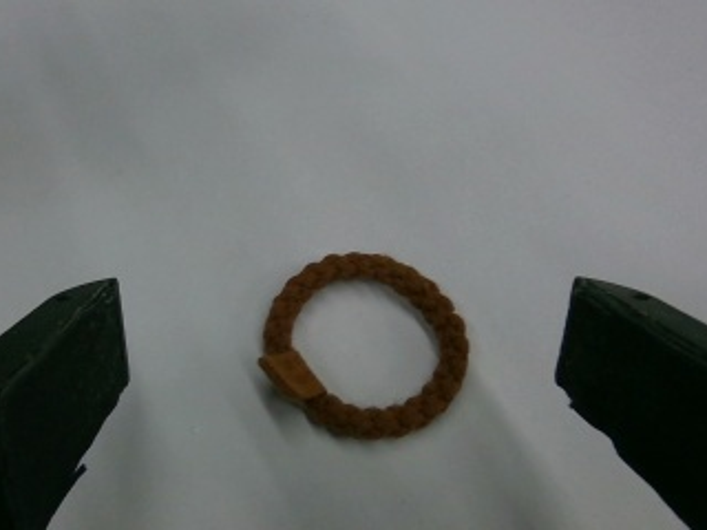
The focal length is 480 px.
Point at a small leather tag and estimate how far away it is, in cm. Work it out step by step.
Position in the image: (286, 367)
Edge pixels: (275, 353), (308, 397)
Apparent size = sqrt((308 - 275)**2 + (397 - 353)**2) = 55 px
Actual size ~ 1.4 cm
Depth = focal length * actual size / apparent size = 480 * 1.4 / 55 = 12.2 cm
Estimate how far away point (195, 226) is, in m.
0.15
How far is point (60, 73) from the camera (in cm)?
18.7
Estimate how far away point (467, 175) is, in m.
0.16
